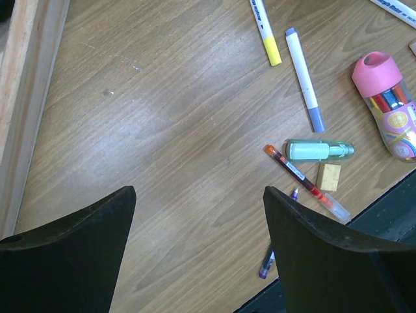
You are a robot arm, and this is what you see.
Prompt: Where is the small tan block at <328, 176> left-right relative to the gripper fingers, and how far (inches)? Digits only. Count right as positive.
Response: +5.9

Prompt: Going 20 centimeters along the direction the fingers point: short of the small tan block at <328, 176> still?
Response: No.

